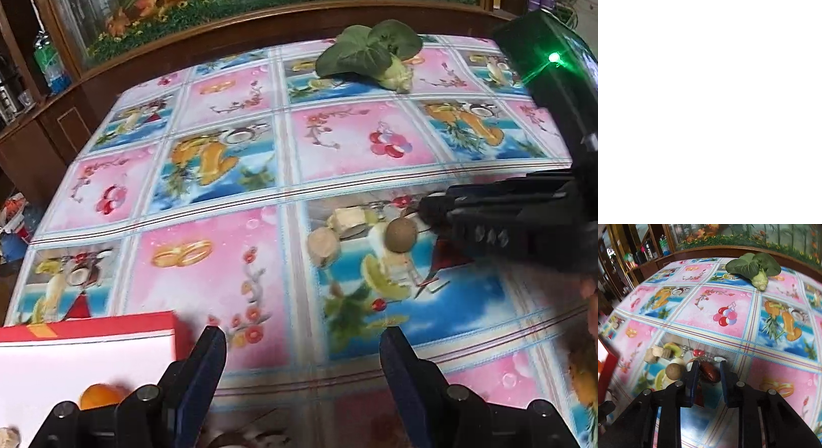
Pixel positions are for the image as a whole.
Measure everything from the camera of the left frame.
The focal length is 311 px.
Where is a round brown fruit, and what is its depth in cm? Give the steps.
Pixel: (401, 235)
Opposite edges: (401, 217), (401, 253)
Apparent span = 253 − 217 = 36 px
Actual span ≈ 2.4 cm
Distance = focal length × actual span ÷ apparent span = 311 × 2.4 ÷ 36 = 20.7 cm
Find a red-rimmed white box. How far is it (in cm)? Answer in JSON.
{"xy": [70, 353], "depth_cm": 17.4}
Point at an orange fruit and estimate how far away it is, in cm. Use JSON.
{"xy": [97, 395], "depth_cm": 13.5}
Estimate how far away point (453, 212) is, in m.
0.137
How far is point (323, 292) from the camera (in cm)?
19.6
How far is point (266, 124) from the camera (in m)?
0.323
